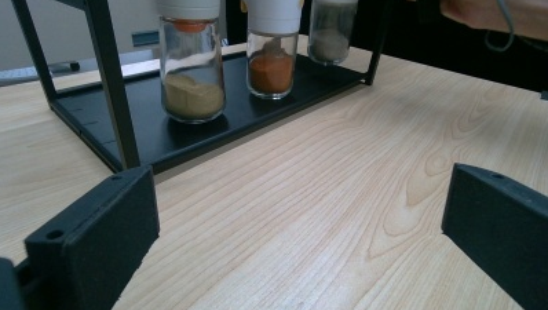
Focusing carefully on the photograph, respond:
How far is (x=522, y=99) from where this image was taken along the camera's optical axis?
1.675ft

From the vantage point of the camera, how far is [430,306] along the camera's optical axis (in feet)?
0.590

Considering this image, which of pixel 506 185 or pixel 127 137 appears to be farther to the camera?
pixel 127 137

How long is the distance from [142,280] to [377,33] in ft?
1.534

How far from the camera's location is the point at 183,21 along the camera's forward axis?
0.271 metres

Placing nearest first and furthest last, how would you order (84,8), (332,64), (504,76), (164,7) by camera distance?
(84,8), (164,7), (332,64), (504,76)

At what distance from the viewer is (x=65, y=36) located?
1371 mm

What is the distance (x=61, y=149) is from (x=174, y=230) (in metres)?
0.172

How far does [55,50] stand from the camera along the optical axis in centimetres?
137.3

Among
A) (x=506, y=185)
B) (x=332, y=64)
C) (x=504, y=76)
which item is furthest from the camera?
(x=504, y=76)

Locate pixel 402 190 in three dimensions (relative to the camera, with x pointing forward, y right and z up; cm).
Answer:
(27.6, 11.8, -3.3)

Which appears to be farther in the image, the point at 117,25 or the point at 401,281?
the point at 117,25

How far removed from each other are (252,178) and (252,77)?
0.167m

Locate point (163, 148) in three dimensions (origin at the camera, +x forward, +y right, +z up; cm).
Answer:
(29.3, -10.9, 0.7)

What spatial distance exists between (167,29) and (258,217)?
19.3 centimetres

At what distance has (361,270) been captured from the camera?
0.651 ft

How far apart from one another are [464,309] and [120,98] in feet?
0.840

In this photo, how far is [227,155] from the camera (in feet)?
1.006

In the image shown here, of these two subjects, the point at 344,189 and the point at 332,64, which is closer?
the point at 344,189

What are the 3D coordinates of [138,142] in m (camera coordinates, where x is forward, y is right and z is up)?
(0.299, -0.137, 0.013)

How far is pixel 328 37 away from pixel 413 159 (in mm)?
212

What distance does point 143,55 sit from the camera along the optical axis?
1727 millimetres

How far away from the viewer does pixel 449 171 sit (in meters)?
0.308
